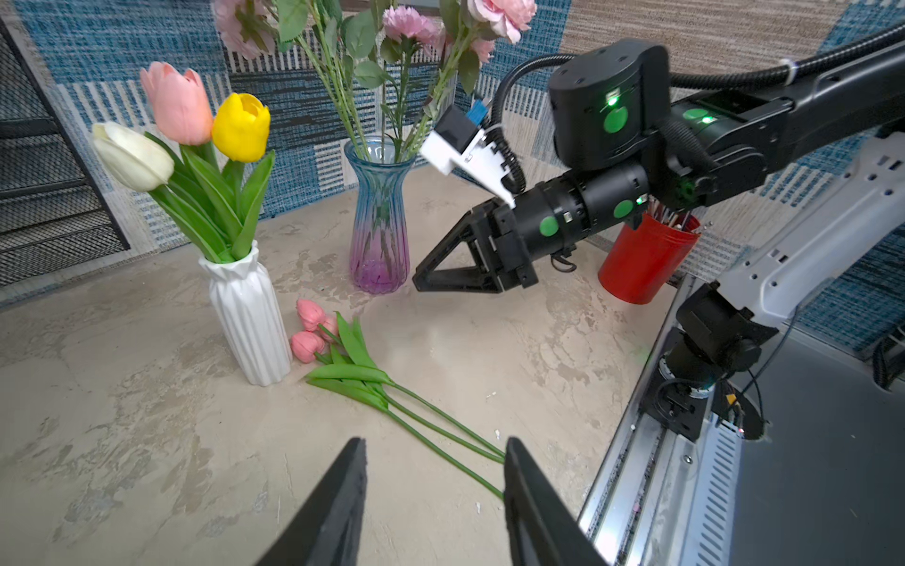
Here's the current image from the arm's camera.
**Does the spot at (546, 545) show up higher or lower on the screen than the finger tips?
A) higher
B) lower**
B

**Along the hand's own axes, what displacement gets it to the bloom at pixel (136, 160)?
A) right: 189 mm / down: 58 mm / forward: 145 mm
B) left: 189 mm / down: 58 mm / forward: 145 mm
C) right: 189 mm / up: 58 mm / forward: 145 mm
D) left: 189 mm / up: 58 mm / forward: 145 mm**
D

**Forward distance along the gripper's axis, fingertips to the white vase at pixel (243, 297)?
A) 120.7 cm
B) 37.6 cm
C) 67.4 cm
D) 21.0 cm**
D

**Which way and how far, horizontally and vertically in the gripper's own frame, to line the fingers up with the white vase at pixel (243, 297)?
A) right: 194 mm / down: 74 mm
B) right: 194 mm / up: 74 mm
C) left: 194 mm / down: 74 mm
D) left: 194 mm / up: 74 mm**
C

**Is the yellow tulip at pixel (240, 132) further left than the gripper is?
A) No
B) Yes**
B

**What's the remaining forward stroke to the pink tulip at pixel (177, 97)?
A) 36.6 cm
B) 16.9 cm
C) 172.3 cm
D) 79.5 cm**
B

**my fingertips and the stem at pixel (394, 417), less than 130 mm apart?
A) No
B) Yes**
A

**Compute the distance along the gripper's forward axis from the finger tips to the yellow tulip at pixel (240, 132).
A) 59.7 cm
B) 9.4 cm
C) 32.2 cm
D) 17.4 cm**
D

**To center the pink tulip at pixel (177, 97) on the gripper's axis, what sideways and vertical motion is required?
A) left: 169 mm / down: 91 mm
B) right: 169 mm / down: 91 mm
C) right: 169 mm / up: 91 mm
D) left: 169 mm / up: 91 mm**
D

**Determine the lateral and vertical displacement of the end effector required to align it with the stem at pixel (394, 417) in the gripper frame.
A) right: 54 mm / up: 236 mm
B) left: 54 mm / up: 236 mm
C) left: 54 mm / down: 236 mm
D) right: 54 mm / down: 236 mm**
C

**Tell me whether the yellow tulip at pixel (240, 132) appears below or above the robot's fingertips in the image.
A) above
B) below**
A

